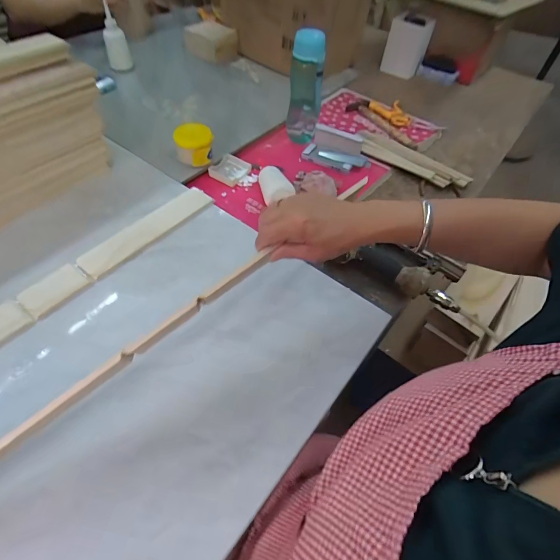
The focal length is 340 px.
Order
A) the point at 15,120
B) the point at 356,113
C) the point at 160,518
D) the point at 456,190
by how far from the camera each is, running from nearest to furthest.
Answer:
the point at 160,518
the point at 15,120
the point at 456,190
the point at 356,113

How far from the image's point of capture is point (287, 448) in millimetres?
431

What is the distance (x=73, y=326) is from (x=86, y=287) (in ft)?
0.242

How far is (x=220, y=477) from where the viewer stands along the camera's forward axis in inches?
15.90

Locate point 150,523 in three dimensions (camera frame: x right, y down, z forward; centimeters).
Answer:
(-14.4, 27.1, 37.7)

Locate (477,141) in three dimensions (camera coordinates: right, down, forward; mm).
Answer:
(549, -386, 958)

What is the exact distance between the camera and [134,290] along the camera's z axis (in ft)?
1.800

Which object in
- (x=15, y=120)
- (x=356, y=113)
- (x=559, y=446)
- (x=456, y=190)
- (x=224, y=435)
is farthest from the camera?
(x=356, y=113)

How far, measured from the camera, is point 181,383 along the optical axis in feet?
1.542

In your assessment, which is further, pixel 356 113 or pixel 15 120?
pixel 356 113

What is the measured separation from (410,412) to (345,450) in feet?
0.191

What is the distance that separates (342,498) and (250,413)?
0.877ft

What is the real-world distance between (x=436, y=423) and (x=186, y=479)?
1.051 ft

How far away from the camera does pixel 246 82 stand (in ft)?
3.554

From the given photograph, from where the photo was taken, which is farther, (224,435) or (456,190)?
(456,190)

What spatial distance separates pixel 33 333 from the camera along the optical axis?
49.8cm

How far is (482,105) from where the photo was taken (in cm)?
107.3

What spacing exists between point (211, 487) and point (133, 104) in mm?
971

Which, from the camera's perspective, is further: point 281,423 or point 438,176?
point 438,176

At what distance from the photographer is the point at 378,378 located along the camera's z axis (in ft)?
2.714

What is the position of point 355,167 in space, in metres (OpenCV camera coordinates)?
(0.182, -0.271, 0.831)

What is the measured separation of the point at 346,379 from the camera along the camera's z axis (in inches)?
19.88

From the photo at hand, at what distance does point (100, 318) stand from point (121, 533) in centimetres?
28.6
